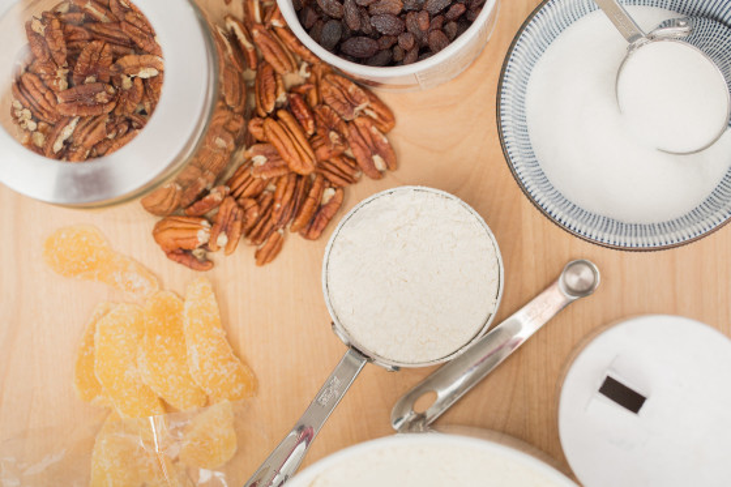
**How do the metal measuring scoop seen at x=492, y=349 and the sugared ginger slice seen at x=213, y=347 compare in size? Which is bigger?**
That's the metal measuring scoop.

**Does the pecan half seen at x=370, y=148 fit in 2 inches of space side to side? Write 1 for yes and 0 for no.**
1

